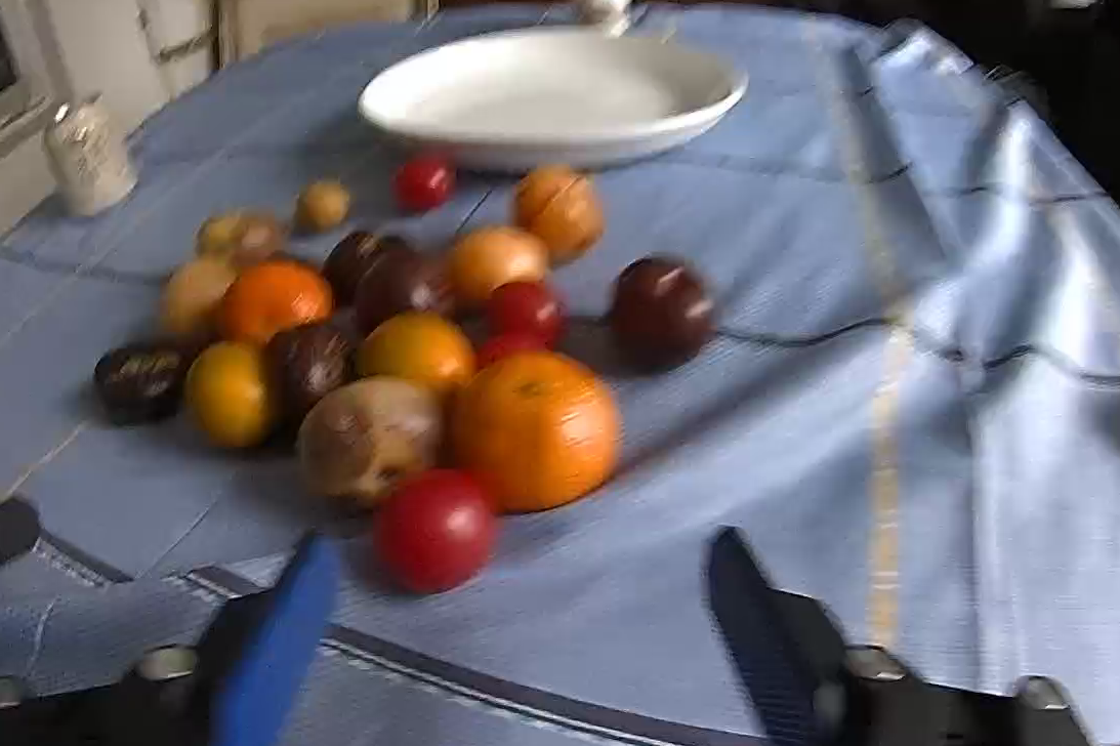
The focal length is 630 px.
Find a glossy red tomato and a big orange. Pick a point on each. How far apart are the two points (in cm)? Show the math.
Glossy red tomato: pixel (523, 307), depth ≈ 22.4 cm
Big orange: pixel (534, 422), depth ≈ 16.4 cm
Gap in the image plane ≈ 3.6 cm
Depth gap = 22.4 − 16.4 = 6.0 cm
Total distance = √(gap in the image plane² + depth gap²) = √(3.6² + 6.0²) = 7.0 cm
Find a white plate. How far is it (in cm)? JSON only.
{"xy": [523, 99], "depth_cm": 43.8}
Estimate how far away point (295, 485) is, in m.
0.192
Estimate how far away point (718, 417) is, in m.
0.202
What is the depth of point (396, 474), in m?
0.169
